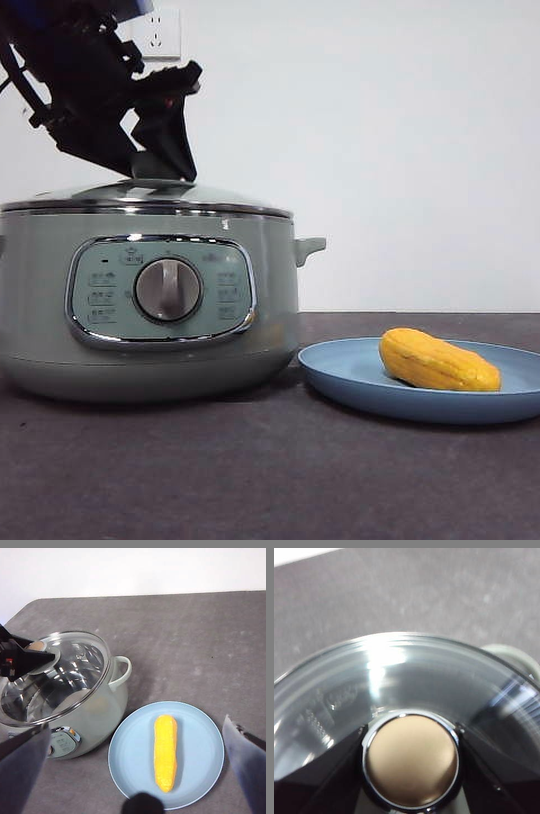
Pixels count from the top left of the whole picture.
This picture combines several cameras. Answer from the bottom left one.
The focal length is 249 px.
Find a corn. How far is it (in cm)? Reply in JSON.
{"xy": [165, 752], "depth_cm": 41.1}
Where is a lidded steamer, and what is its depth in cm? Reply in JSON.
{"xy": [96, 715], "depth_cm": 42.9}
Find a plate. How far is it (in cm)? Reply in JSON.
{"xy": [201, 770], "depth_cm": 41.1}
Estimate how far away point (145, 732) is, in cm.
48.3
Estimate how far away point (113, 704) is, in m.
0.457
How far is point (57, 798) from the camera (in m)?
0.440
